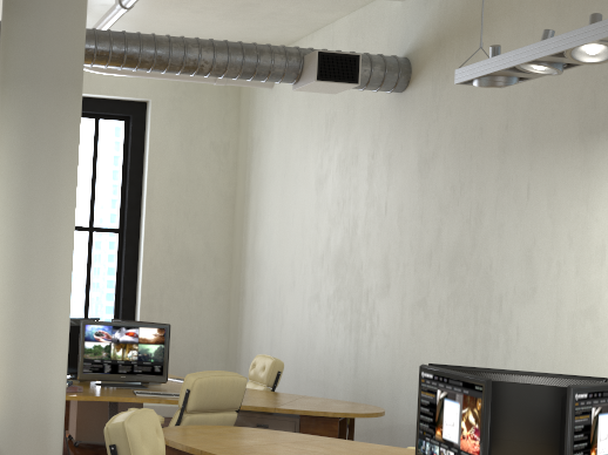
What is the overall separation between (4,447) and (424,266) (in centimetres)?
453

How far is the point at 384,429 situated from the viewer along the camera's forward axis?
384 inches

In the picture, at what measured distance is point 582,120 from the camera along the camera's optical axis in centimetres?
775

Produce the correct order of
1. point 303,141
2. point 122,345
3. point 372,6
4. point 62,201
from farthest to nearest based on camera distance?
point 303,141 → point 372,6 → point 122,345 → point 62,201

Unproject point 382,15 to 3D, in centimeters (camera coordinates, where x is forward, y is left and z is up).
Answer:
(1037, -68, 197)

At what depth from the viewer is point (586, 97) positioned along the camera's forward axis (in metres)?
7.74

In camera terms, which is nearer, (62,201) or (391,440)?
(62,201)

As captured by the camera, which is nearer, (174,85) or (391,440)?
(391,440)

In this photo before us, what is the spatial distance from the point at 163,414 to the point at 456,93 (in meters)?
5.84

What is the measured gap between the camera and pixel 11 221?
232 inches

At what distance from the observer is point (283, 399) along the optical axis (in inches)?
352

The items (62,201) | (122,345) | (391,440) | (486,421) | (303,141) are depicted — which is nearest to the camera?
(486,421)

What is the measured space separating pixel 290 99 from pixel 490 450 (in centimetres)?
764

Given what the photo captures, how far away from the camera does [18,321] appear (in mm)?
5853

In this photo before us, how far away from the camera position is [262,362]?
10.2 meters

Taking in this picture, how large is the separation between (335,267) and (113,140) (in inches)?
452

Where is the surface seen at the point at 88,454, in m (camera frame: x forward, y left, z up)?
(9.59, 1.95, -2.13)

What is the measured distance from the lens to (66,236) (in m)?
6.04

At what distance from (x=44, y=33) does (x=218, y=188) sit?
7.49m

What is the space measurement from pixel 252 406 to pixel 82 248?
1334 centimetres

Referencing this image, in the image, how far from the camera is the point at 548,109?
8.08 metres

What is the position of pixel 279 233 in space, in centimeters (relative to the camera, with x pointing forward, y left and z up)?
(1214, 28, -7)

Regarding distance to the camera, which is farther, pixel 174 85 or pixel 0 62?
pixel 174 85
